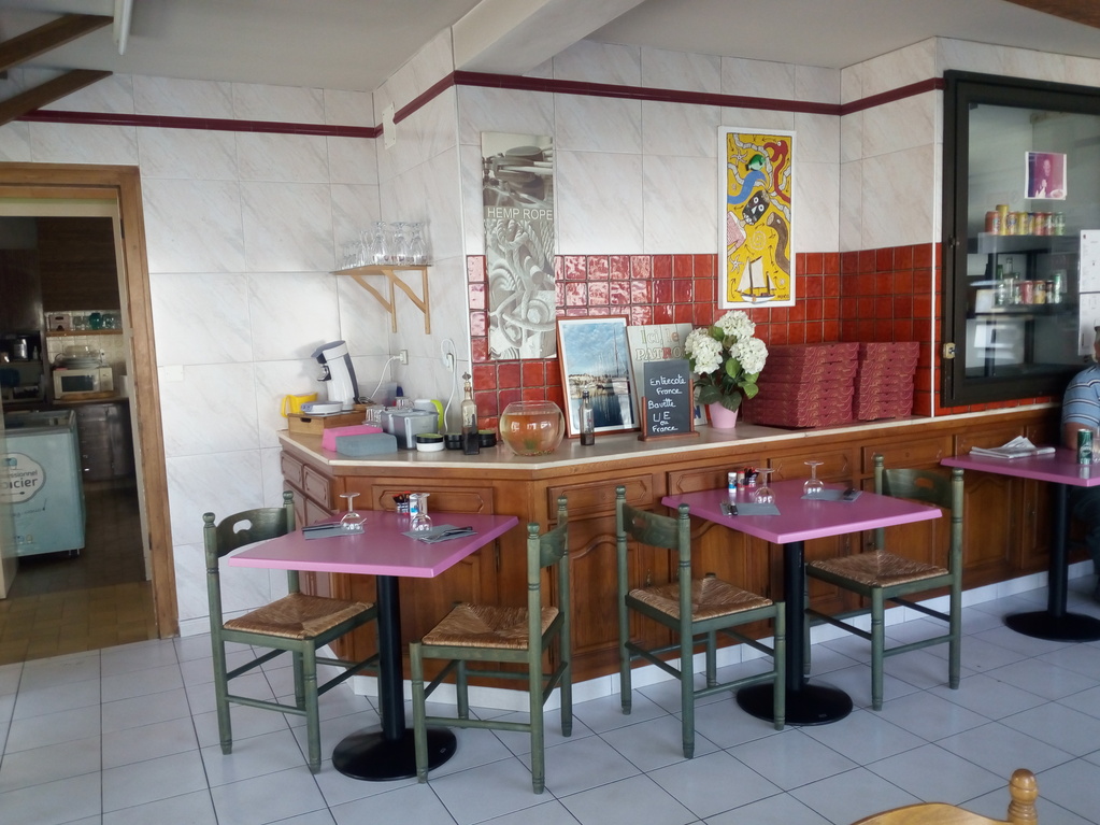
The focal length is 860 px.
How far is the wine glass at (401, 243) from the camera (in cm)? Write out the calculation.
Endpoints: (399, 221), (401, 265)
Actual size ≈ 19.1 cm
Size in the image = √((401 - 399)² + (265 - 221)²) = 44 px
Distance from the camera = focal length · actual size / size in the image = 860 · 19.1 / 44 = 373.3 cm
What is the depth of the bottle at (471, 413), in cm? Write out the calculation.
Endpoints: (466, 372), (471, 454)
Actual size ≈ 33.3 cm
Size in the image = √((471 - 466)² + (454 - 372)²) = 82 px
Distance from the camera = focal length · actual size / size in the image = 860 · 33.3 / 82 = 349.2 cm
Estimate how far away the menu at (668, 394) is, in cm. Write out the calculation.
Endpoints: (668, 359), (668, 437)
Actual size ≈ 31.3 cm
Size in the image = 437 - 359 = 78 px
Distance from the camera = focal length · actual size / size in the image = 860 · 31.3 / 78 = 345.1 cm
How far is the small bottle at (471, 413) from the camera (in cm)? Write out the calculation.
Endpoints: (466, 372), (472, 454)
Actual size ≈ 33.0 cm
Size in the image = √((472 - 466)² + (454 - 372)²) = 82 px
Distance from the camera = focal length · actual size / size in the image = 860 · 33.0 / 82 = 346.1 cm
